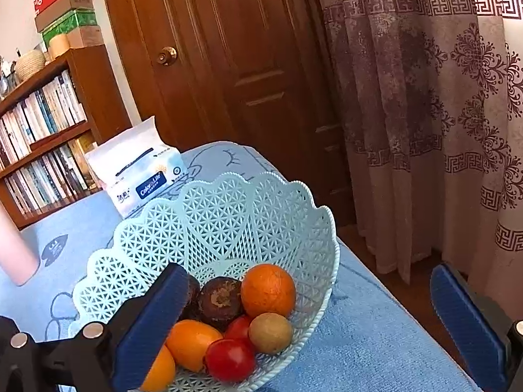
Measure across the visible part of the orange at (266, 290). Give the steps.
Real span ≈ 3.5 cm
Opposite edges: (240, 291), (295, 289)
Span in the image = √((295 - 240)² + (291 - 289)²) = 55 px
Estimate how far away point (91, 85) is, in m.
0.823
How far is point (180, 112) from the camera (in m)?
1.093
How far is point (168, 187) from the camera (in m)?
0.419
